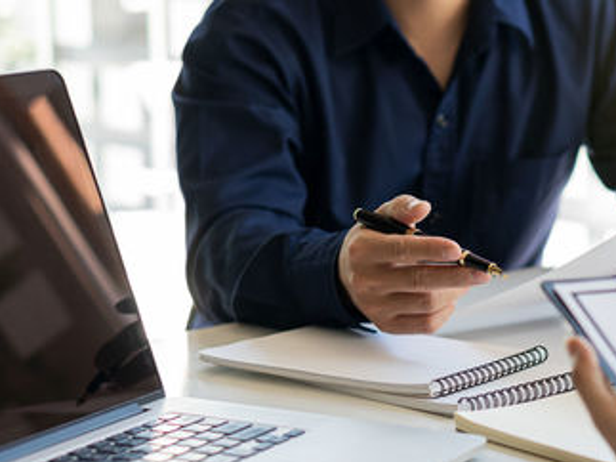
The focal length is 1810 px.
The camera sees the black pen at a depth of 1.28 m.
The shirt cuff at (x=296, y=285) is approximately 0.07 m in width.
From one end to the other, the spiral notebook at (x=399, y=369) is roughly 0.26 m.
